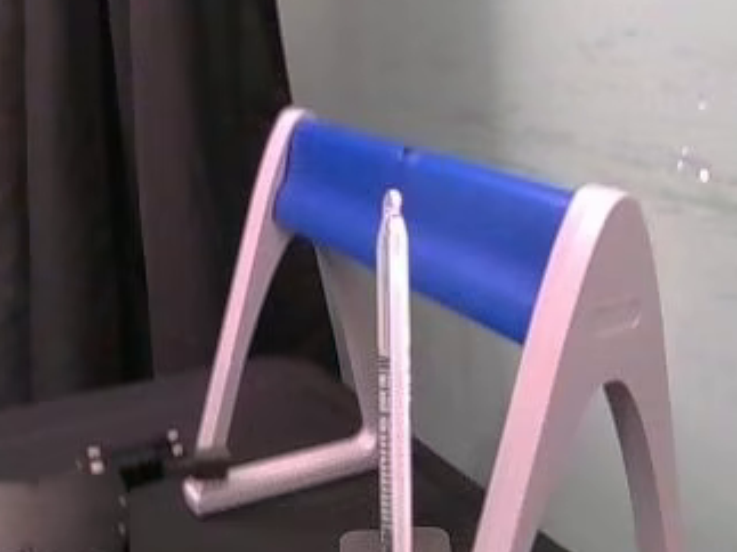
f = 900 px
point column 541, row 60 depth - 91.5 cm
d(point column 578, row 60, point column 443, row 195) - 49.2 cm
which nearer point column 213, row 5 vs point column 443, row 195 - point column 443, row 195
viewer distance to point column 530, row 215 - 38.5 cm
viewer distance to point column 644, row 534 - 43.9 cm
point column 578, row 60 z-depth - 87.0 cm
point column 489, row 23 depth value - 97.4 cm
